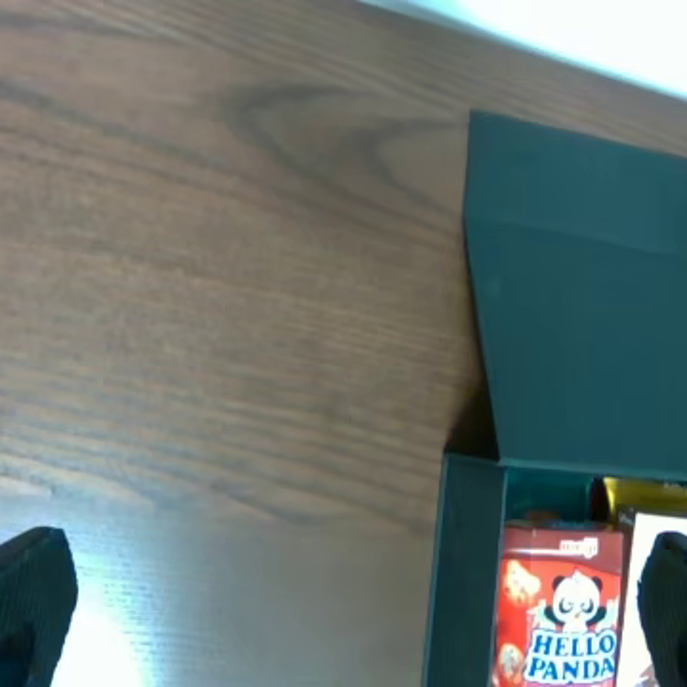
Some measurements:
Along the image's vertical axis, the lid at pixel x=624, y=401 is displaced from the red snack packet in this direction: up.
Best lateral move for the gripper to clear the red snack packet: left.
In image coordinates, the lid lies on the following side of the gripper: right.
